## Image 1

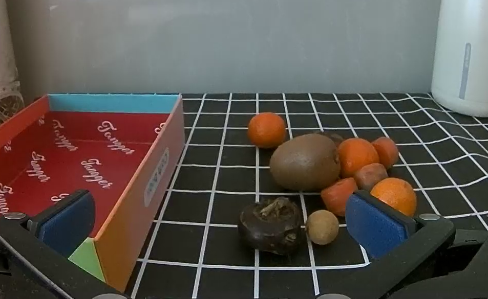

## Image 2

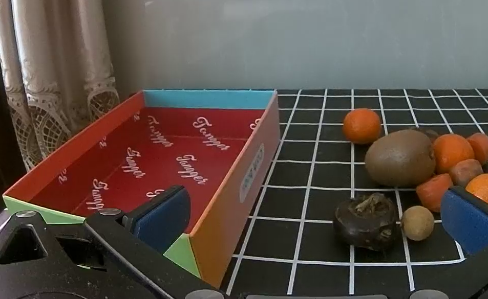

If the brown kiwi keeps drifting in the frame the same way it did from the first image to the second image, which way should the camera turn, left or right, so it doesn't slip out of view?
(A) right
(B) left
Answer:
(A) right
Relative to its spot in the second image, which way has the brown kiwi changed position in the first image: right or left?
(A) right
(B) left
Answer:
(B) left
